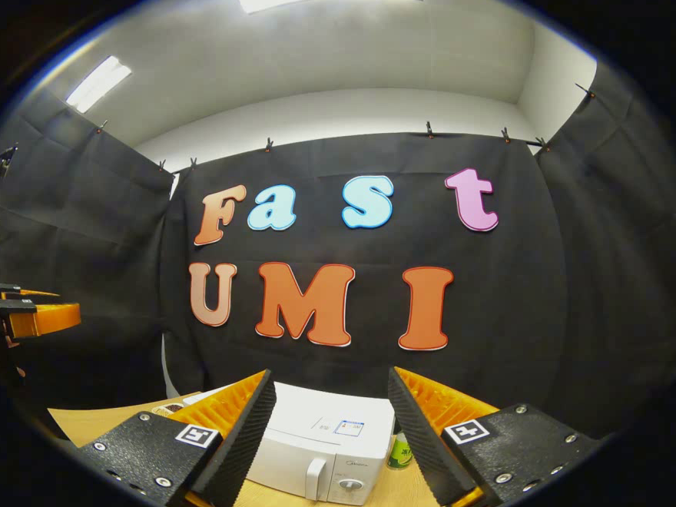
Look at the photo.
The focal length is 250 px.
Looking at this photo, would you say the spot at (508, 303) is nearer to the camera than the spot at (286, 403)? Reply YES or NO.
NO
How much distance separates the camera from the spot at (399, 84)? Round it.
Looks like 153 cm.
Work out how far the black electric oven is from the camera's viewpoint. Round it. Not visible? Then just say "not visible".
not visible
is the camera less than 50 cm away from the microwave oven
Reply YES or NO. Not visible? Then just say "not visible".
YES
